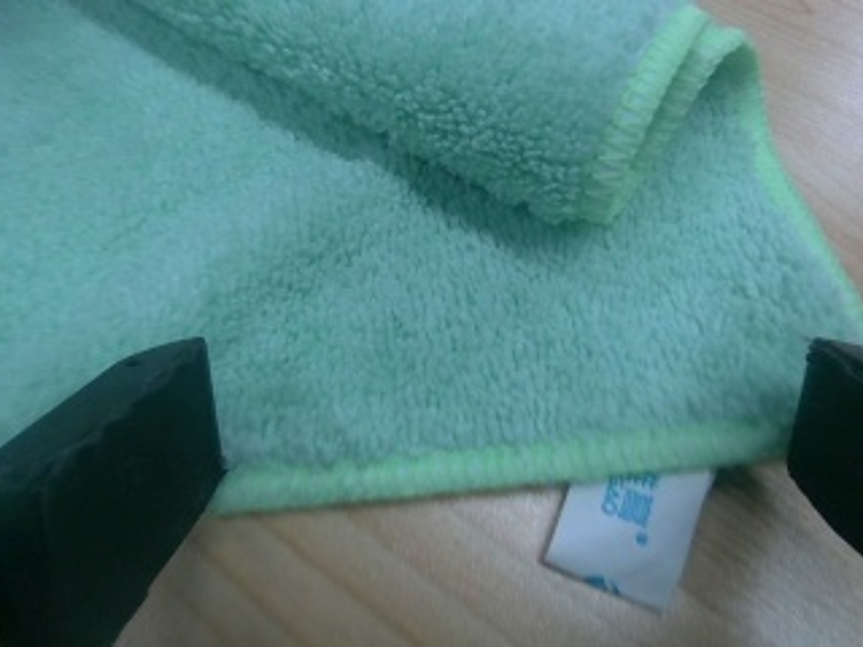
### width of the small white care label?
2 cm

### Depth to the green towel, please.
11 cm

